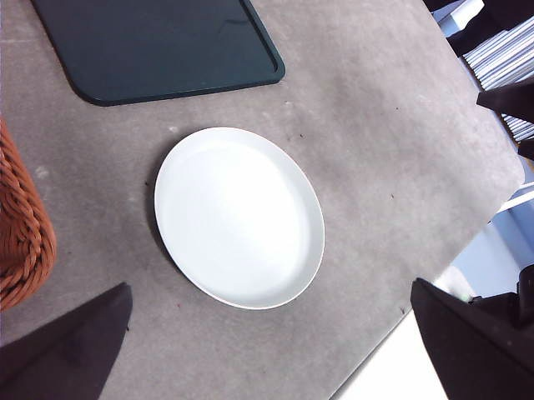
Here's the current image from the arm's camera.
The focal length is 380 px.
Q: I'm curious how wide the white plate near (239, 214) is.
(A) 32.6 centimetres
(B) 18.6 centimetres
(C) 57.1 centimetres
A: B
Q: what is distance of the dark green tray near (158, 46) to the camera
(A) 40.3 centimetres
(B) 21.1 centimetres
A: A
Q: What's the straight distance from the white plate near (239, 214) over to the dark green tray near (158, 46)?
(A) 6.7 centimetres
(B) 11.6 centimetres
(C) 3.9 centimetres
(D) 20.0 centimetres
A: D
